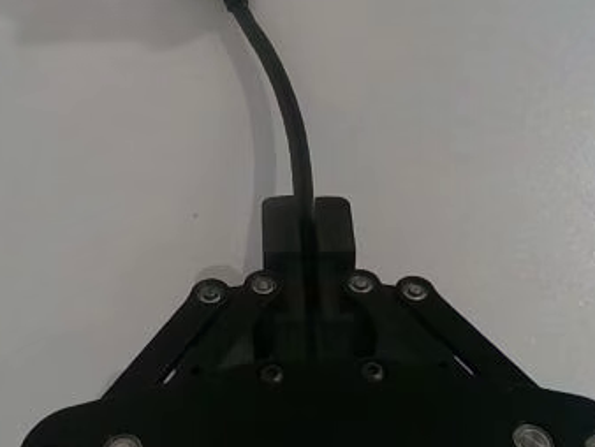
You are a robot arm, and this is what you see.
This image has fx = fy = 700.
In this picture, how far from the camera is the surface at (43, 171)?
9.6 inches.
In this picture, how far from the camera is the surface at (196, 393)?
4.6 inches.
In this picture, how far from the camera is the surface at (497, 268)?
9.1 inches.
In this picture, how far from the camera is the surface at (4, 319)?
8.9 inches.
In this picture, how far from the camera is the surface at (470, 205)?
9.5 inches.
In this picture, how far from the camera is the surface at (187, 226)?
9.3 inches.
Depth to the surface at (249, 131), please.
9.9 inches.
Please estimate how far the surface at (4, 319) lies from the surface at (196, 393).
5.3 inches.
